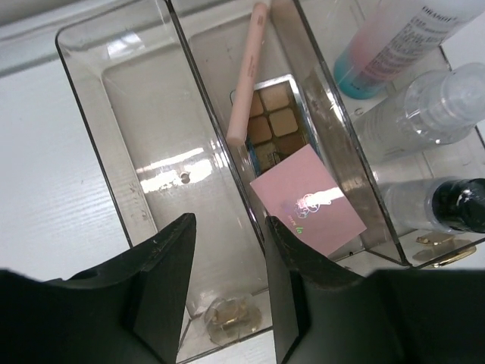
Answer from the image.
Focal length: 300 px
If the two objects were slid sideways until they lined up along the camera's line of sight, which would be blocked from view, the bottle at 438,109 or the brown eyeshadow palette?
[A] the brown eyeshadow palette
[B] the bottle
[A]
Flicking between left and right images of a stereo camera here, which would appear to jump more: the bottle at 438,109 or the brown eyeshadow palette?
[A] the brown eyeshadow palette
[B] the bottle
[B]
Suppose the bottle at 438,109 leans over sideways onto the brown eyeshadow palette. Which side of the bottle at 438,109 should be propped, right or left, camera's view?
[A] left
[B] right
[A]
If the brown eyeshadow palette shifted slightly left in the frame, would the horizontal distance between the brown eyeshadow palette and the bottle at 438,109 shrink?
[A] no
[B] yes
[A]
